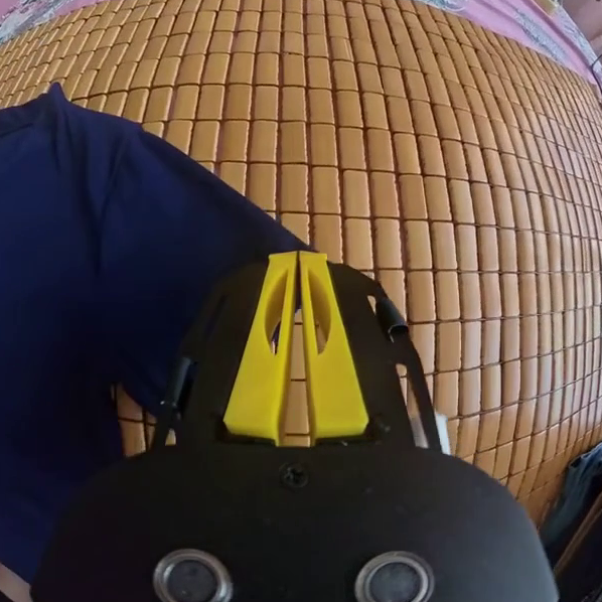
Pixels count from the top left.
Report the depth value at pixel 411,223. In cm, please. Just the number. 22.7
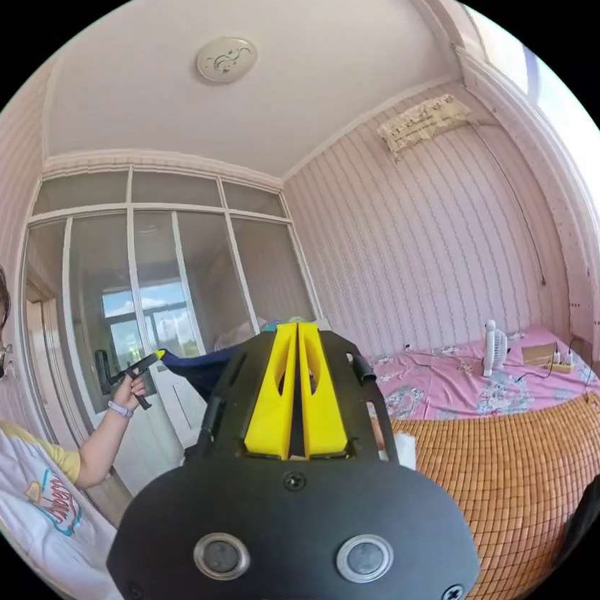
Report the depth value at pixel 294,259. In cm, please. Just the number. 285.4
